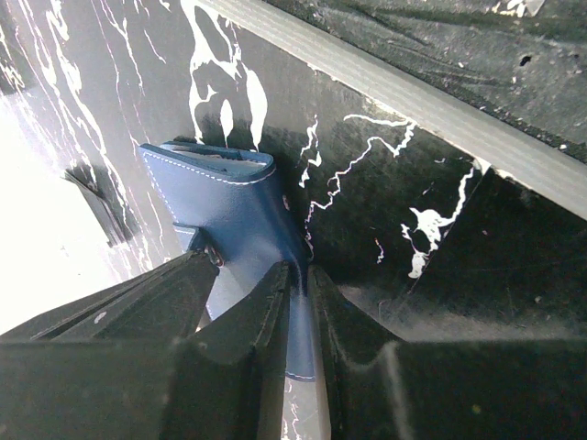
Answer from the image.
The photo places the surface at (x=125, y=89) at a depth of 187 mm.
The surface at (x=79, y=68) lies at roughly 215 mm from the camera.
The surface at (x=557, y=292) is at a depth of 83 mm.
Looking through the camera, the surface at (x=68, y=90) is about 246 mm away.
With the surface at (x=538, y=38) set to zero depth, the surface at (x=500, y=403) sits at -43 mm.
